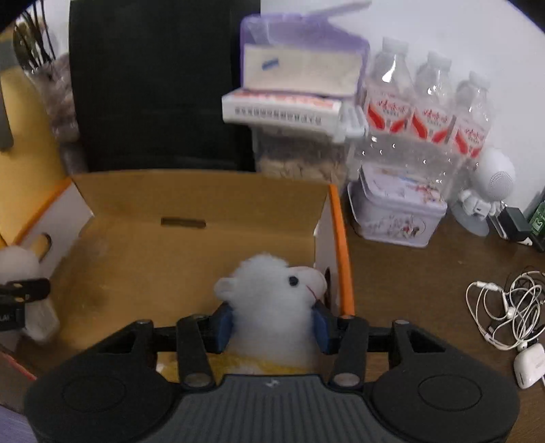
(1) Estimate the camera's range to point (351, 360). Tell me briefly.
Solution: The depth is 6.5 cm.
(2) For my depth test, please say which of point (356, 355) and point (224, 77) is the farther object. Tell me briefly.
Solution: Point (224, 77) is more distant.
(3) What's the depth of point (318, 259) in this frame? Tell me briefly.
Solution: Approximately 23.4 cm.
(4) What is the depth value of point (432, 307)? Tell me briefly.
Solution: Somewhere near 21.5 cm.
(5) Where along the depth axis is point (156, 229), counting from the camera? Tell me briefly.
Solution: 26.9 cm or so.
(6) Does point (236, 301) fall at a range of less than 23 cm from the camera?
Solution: yes
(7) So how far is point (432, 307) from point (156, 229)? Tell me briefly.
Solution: About 31.0 cm apart.
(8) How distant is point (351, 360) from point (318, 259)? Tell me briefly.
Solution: Around 17.1 cm.
